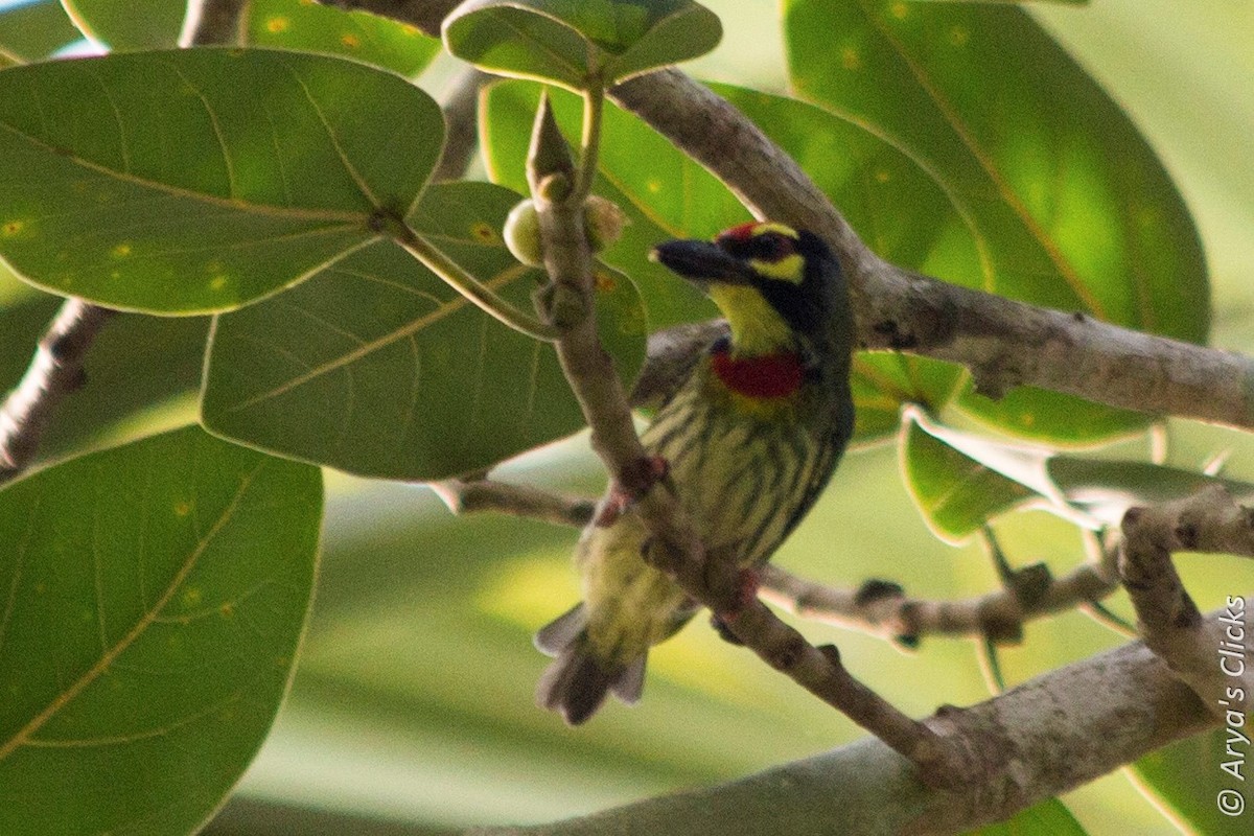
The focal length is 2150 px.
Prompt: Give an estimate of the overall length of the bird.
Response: 16.5 cm

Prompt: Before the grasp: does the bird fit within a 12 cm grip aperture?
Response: Yes

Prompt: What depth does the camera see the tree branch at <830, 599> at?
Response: 64.3 cm

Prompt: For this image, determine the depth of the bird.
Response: 65.6 cm

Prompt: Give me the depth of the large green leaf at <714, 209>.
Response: 62.1 cm

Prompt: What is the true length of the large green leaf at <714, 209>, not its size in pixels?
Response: 15.5 cm

